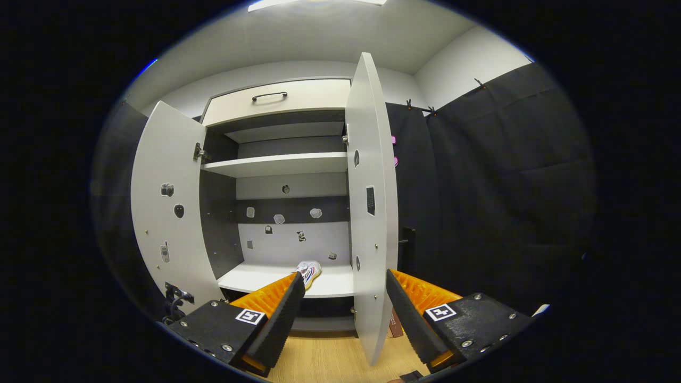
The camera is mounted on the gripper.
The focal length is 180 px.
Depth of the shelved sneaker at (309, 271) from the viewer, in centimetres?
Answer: About 52.9 centimetres.
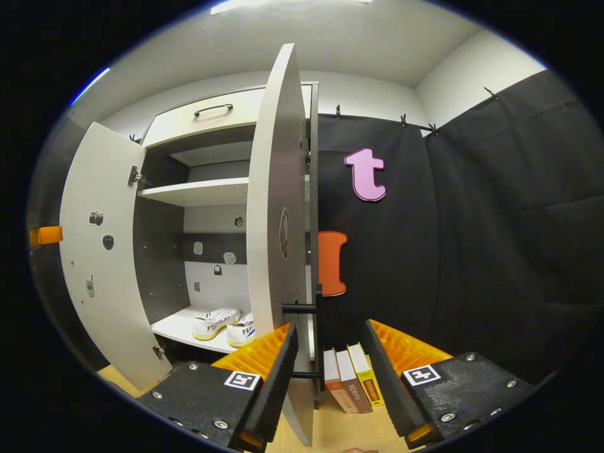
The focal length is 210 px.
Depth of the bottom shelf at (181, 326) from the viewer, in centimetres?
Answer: About 46.8 centimetres.
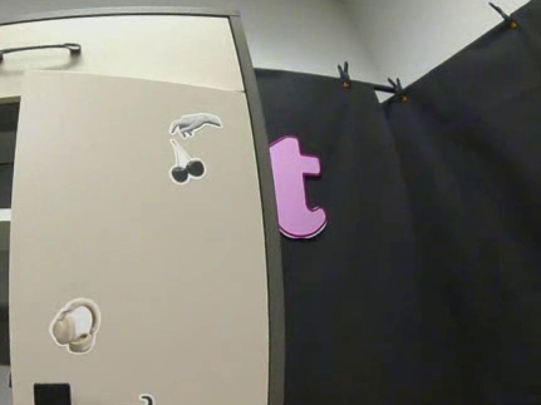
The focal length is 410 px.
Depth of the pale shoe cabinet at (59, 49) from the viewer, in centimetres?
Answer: About 43.8 centimetres.
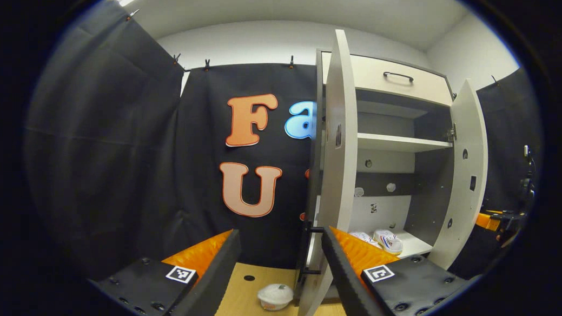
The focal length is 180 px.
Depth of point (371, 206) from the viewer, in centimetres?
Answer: About 68.2 centimetres.
